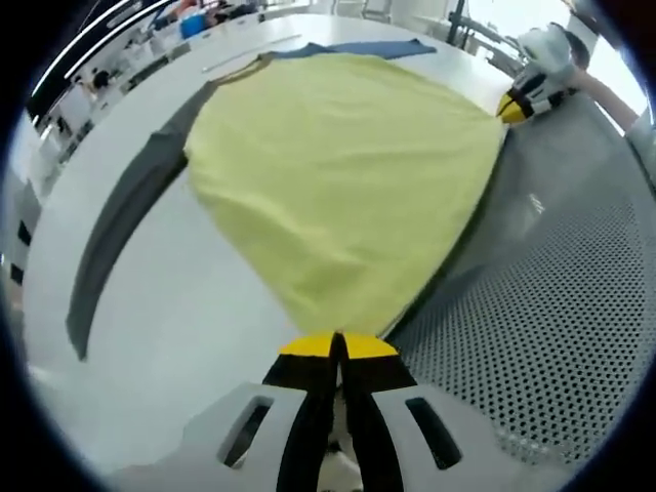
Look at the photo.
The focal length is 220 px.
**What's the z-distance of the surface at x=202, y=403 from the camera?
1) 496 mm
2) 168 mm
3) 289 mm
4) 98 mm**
4

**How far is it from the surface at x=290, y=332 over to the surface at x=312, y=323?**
15 mm

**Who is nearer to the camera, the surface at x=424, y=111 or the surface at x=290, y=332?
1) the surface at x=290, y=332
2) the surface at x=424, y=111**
1

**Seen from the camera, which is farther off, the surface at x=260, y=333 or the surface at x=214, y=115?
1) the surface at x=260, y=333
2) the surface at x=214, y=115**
2

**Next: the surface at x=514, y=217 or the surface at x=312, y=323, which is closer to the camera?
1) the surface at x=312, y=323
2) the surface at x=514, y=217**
1

